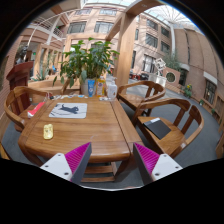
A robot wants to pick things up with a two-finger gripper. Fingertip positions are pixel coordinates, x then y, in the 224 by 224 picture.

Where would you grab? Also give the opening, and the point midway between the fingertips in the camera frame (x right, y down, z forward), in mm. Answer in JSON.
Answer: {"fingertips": [[42, 133], [54, 131]], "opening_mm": 74, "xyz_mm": [-322, 103, 344]}

